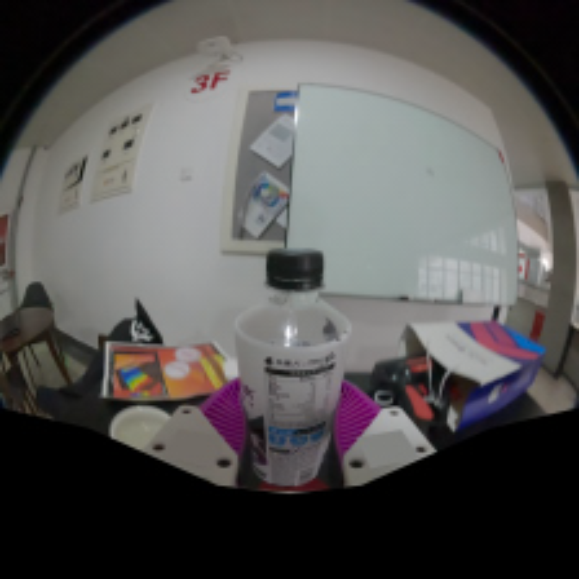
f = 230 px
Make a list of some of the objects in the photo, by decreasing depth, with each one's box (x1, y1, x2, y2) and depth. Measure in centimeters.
1. white paper: [243, 173, 290, 238], 109.6 cm
2. white paper: [251, 114, 295, 168], 101.4 cm
3. gray bulletin board: [222, 88, 295, 253], 97.3 cm
4. glass whiteboard: [287, 85, 517, 305], 68.0 cm
5. colorful magazine: [101, 341, 227, 401], 35.4 cm
6. black and red tool: [370, 357, 455, 437], 34.2 cm
7. white cup: [109, 406, 171, 450], 17.1 cm

